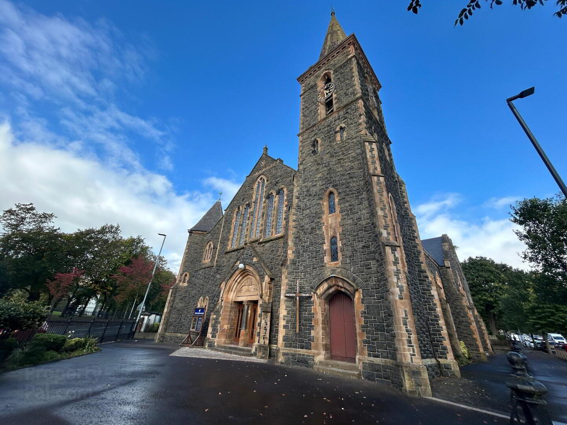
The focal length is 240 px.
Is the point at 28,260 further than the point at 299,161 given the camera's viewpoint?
Yes

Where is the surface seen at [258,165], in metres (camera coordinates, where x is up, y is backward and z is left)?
(3.97, -19.75, 2.13)

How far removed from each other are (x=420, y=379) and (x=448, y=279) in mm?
15356

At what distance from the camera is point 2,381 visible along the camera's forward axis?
5.72 meters

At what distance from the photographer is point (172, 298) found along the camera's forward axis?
64.6ft

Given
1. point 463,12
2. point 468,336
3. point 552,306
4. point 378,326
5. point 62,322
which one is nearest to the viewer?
point 463,12

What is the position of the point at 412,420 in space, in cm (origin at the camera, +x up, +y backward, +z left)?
(-422, -479, -263)

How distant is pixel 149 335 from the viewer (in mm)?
22859

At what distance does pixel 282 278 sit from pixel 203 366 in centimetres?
489

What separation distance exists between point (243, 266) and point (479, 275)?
3876cm

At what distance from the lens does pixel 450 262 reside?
2098 cm

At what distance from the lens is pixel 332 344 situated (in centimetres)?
996

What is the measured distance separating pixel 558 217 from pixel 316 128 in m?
20.2

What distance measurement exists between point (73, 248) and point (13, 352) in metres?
29.2

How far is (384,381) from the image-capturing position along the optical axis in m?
7.72

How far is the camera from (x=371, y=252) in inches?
383

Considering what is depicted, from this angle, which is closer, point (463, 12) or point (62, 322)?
point (463, 12)

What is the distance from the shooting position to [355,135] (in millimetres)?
13180

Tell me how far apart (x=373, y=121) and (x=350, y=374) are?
1377cm

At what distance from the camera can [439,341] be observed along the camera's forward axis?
9695 mm

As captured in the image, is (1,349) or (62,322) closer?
(1,349)

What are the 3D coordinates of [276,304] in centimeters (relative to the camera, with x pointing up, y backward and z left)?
(-482, -1232, 36)

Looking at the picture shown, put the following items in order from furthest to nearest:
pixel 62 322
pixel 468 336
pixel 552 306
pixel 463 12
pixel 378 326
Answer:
pixel 552 306 → pixel 468 336 → pixel 62 322 → pixel 378 326 → pixel 463 12
